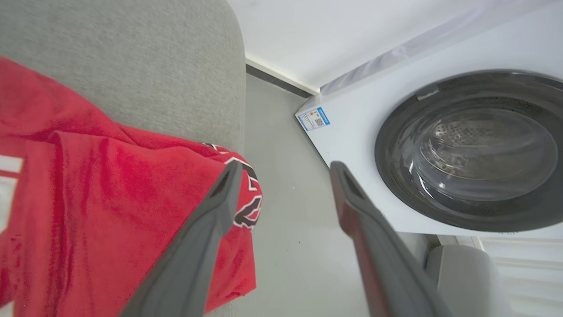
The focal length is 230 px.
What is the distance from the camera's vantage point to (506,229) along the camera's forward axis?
0.656 meters

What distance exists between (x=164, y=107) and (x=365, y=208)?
0.661 ft

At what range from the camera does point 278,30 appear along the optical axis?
0.574 meters

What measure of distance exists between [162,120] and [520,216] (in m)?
0.900

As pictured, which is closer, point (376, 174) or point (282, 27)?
point (282, 27)

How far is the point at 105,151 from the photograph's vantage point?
152 mm

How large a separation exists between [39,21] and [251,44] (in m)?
0.521

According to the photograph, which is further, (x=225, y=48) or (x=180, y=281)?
(x=225, y=48)

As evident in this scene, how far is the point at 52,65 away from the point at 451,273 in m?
1.940

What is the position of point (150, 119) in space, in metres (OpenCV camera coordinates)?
(-0.116, -0.035, 0.195)

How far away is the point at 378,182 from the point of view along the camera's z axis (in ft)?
2.752

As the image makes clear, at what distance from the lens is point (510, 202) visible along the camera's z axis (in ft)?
1.974

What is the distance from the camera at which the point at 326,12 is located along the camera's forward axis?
0.525 metres

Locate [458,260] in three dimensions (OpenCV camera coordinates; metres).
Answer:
(1.200, 0.697, 1.479)

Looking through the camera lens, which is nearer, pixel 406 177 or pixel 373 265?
pixel 373 265

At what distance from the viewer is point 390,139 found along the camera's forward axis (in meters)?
0.663

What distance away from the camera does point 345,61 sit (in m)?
0.696
